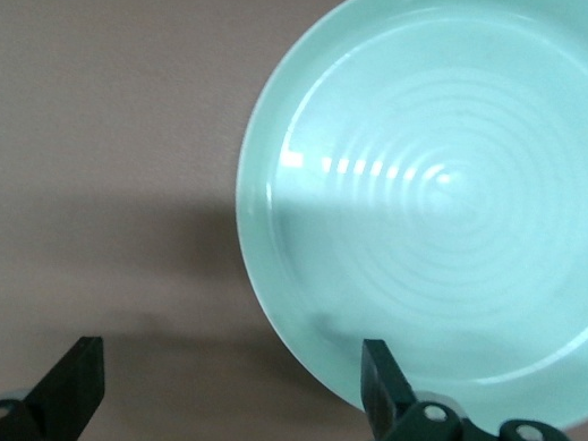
* **the round pale mint-green plate near column 441, row 188 distance from fingertips:** 11 cm
